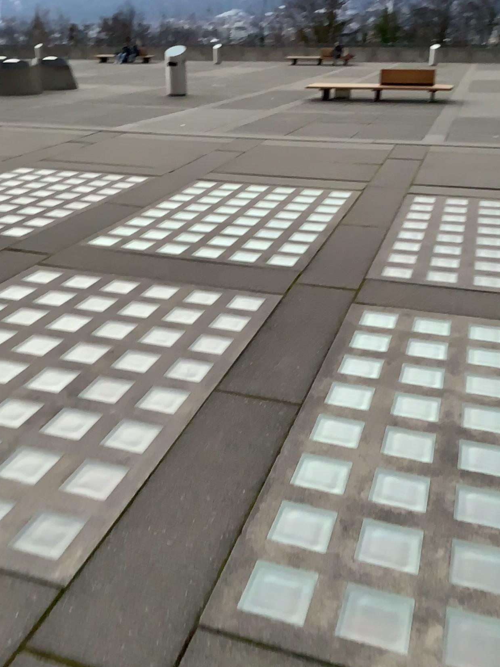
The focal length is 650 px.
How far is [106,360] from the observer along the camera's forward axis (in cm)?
303

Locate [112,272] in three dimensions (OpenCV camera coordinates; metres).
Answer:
(-0.87, -0.38, 4.07)

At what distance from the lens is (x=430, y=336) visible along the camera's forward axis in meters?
3.25

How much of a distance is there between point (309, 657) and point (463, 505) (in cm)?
78

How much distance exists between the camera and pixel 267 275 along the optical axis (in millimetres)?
3996

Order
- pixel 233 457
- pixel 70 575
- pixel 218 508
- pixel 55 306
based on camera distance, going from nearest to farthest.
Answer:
pixel 70 575, pixel 218 508, pixel 233 457, pixel 55 306

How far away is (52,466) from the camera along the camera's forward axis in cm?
233

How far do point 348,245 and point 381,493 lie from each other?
2.57 metres

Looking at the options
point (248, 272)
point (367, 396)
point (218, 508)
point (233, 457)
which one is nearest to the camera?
point (218, 508)

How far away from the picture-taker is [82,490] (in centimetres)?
222

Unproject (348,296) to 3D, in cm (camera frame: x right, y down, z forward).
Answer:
(57, -21, 370)

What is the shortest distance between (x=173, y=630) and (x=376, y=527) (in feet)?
2.31

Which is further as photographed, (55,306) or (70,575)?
(55,306)

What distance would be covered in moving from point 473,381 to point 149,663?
1812 millimetres

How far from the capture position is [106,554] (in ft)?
6.40

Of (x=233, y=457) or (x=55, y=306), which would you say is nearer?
(x=233, y=457)

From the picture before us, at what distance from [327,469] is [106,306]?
70.7 inches

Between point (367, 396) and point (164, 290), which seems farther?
point (164, 290)

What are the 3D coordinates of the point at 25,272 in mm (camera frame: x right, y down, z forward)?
(-1430, -387, 4094)

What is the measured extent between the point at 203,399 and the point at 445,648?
136cm

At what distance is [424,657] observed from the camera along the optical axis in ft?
5.36

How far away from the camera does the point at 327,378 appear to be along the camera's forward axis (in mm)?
2881

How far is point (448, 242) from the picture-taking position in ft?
14.7
